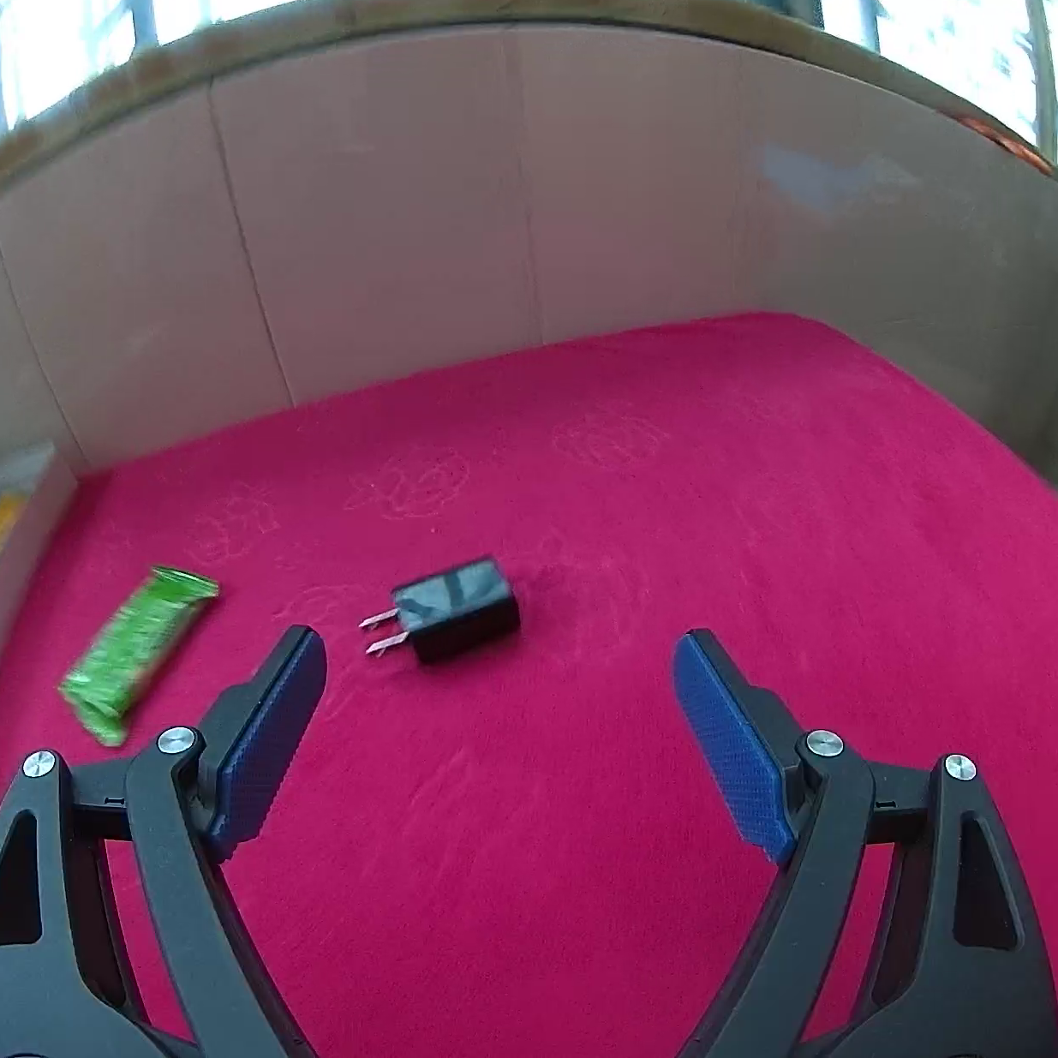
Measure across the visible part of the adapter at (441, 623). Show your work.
Actual size ~ 3.2 cm
Opposite edges: (426, 577), (452, 658)
Apparent size = sqrt((452 - 426)**2 + (658 - 577)**2) = 85 px
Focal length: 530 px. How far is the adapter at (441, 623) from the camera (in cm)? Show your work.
Depth = focal length * actual size / apparent size = 530 * 3.2 / 85 = 20.0 cm
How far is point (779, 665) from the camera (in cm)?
17.0
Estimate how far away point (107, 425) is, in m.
0.329
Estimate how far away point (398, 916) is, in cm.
12.1
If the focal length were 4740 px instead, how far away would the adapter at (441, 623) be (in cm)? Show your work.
Depth = focal length * actual size / apparent size = 4740 * 3.2 / 85 = 178.4 cm
